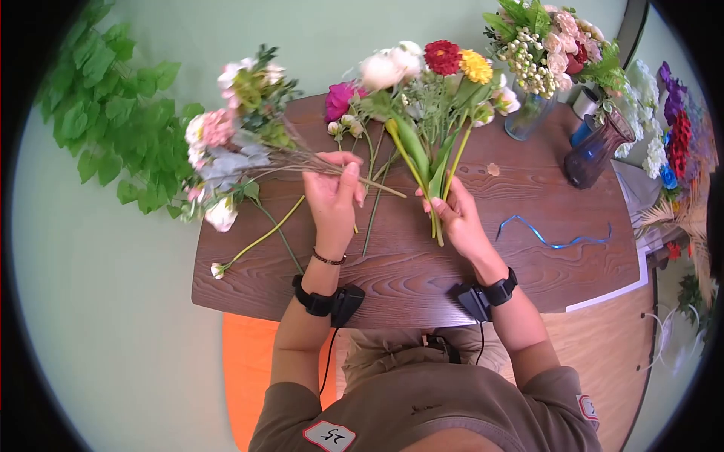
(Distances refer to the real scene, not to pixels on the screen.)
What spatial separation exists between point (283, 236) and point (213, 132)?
293 mm

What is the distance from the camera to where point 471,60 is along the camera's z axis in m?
0.171

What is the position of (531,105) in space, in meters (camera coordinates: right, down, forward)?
(0.332, -0.247, 0.348)

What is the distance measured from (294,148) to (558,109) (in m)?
0.882

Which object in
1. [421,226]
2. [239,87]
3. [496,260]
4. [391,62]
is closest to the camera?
[391,62]

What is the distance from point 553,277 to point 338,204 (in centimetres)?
42.5

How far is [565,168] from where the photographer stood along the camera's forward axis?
0.410 meters

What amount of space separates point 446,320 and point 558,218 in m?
0.331

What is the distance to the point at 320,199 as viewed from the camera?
261mm

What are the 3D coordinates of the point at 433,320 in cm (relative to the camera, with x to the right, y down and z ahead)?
(10.6, 16.1, 36.0)

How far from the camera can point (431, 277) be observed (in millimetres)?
381

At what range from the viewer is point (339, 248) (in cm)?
29.4

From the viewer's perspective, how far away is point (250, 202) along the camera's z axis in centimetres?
48.9

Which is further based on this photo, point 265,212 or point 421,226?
point 265,212

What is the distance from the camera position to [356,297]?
0.337 metres

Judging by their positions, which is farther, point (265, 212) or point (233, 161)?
point (265, 212)

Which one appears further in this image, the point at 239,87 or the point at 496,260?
the point at 496,260

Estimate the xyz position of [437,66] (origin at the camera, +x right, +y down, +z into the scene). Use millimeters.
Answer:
(64, -152, 177)

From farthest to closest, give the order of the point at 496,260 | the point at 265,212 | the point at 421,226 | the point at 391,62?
the point at 265,212, the point at 421,226, the point at 496,260, the point at 391,62

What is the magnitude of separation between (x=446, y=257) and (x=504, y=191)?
0.626ft

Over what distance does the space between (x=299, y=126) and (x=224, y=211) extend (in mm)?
501

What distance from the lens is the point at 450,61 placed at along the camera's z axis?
0.555 ft

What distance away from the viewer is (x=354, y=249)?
0.416m
